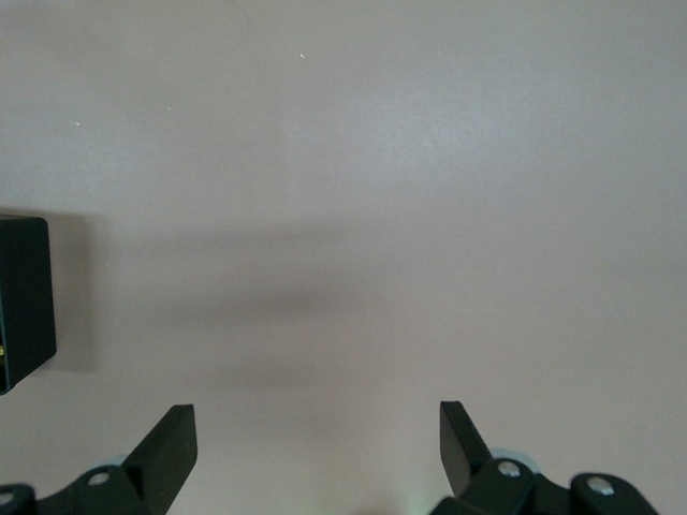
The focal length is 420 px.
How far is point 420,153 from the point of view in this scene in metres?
0.575

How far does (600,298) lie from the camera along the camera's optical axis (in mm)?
607

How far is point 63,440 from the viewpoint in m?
0.693

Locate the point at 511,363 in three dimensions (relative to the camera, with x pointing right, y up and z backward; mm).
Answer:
(253, -159, -632)

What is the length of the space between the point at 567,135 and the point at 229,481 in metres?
0.751

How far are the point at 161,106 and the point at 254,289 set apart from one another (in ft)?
0.947

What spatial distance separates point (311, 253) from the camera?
23.99 inches

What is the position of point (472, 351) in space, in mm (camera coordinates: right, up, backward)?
(193, -141, -632)

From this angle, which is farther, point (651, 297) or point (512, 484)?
point (651, 297)

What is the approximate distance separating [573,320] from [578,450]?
221 millimetres

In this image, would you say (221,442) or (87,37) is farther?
(221,442)

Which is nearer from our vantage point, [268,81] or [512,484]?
[512,484]

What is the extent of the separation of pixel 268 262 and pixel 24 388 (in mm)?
469

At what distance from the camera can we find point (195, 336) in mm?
644

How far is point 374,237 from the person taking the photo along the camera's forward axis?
601mm

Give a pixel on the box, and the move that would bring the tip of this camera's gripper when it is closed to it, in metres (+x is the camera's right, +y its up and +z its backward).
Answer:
(23, 306), offset (-0.436, -0.005, -0.404)

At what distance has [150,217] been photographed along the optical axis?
1.995 feet

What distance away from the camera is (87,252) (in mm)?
623
